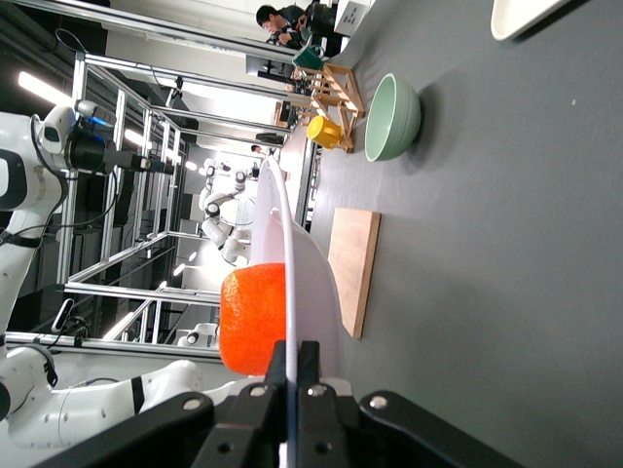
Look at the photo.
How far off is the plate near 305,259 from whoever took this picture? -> Judging by eye, the plate near 305,259 is 7.1 inches from the camera.
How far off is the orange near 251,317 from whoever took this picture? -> Judging by eye, the orange near 251,317 is 7.5 inches from the camera.
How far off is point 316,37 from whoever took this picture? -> Judging by eye, point 316,37 is 51.9 inches from the camera.
